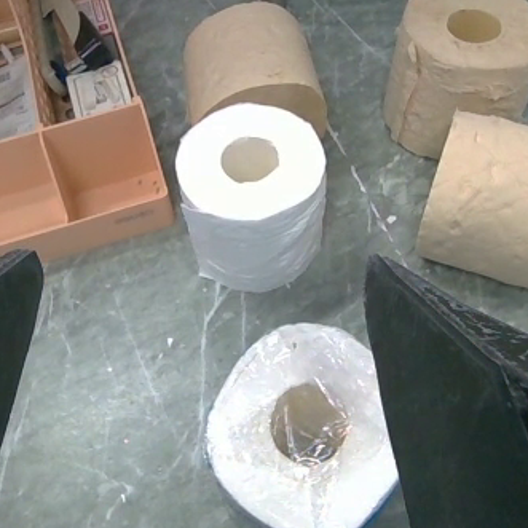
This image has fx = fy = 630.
Tell the distance of the fingers tips to the blue-wrapped roll at (x=310, y=457).
[a] 20.3 cm [b] 41.4 cm
=> [a]
